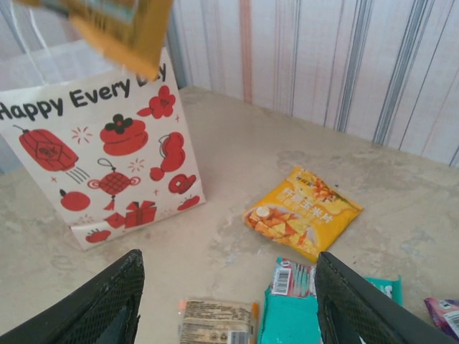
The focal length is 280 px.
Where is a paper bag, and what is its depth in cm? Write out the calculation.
Position in the image: (102, 142)
Edge pixels: (30, 174), (188, 132)
Size in the image = sqrt((188 - 30)^2 + (174 - 132)^2) = 163 px
Actual size ≈ 19.8 cm
Distance from the camera = focal length * actual size / size in the image = 280 * 19.8 / 163 = 34.0 cm
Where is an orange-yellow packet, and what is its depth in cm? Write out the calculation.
Position in the image: (303, 215)
Edge pixels: (270, 192), (336, 237)
Size in the image = sqrt((336 - 270)^2 + (237 - 192)^2) = 80 px
Actual size ≈ 12.3 cm
Distance from the camera = focal length * actual size / size in the image = 280 * 12.3 / 80 = 43.0 cm
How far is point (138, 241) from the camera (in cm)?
44.5
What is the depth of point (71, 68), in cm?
40.0
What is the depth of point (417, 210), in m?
0.44
